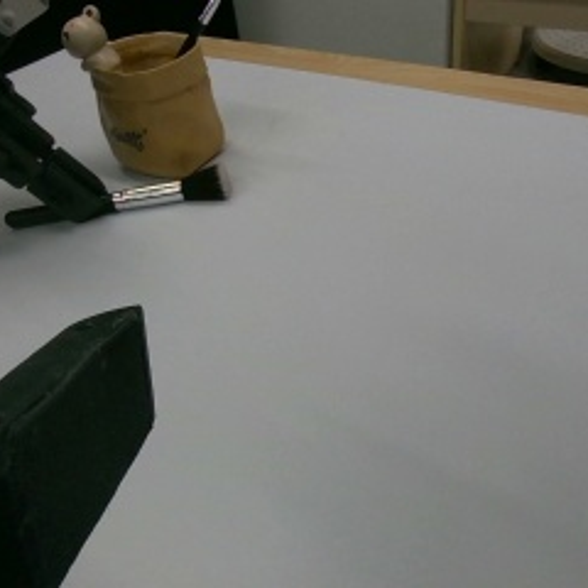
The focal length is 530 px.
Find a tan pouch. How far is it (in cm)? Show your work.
Pixel: (158, 111)
Endpoints: (101, 122), (212, 92)
Size in pixels = sqrt((212 - 101)^2 + (122 - 92)^2) = 115 px
Real size: about 7.8 cm
Depth = focal length * real size / size in pixels = 530 * 7.8 / 115 = 35.9 cm
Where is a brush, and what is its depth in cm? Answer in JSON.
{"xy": [204, 187], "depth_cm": 34.2}
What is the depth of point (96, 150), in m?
0.419
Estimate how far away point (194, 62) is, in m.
0.339
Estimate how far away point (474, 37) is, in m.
1.505
